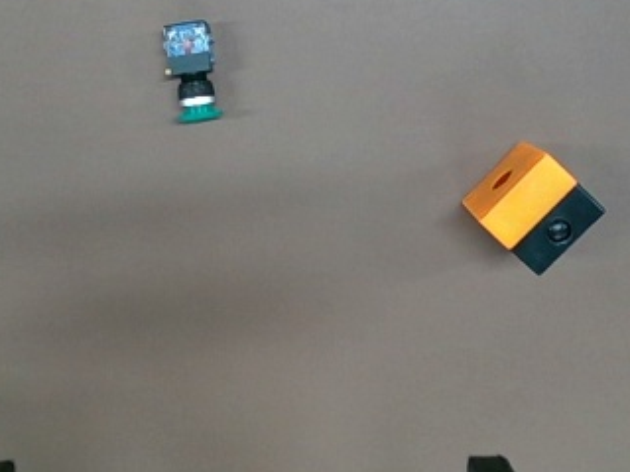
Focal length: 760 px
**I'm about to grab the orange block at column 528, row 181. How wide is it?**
7.1cm

